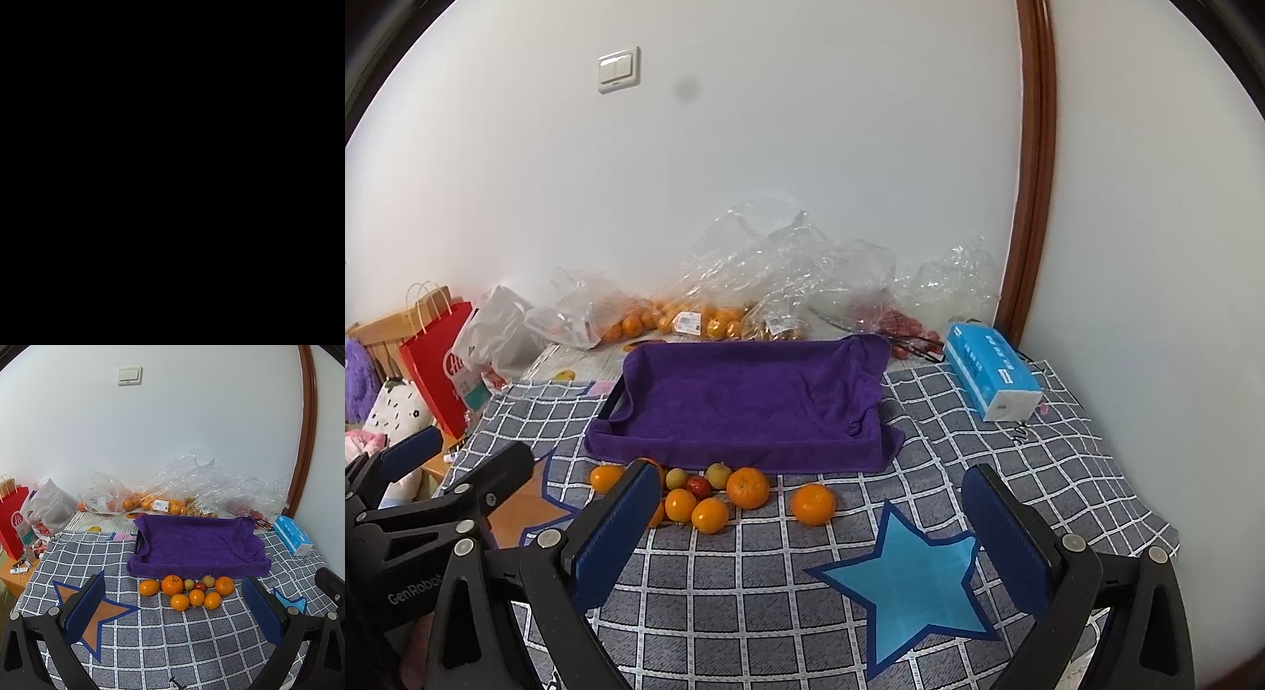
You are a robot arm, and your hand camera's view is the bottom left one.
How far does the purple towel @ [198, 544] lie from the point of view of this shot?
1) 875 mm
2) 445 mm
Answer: 2) 445 mm
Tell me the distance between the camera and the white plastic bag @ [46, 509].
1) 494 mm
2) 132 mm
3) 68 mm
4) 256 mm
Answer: 1) 494 mm
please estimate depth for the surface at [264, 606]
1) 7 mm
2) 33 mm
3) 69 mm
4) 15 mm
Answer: 3) 69 mm
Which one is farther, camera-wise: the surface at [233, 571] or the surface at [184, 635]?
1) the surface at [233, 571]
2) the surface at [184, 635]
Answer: 1) the surface at [233, 571]
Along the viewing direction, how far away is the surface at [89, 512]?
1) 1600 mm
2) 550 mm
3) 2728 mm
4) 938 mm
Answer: 2) 550 mm
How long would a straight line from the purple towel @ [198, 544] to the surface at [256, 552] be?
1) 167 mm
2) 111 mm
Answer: 1) 167 mm
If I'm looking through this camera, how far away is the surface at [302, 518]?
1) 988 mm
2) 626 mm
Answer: 2) 626 mm
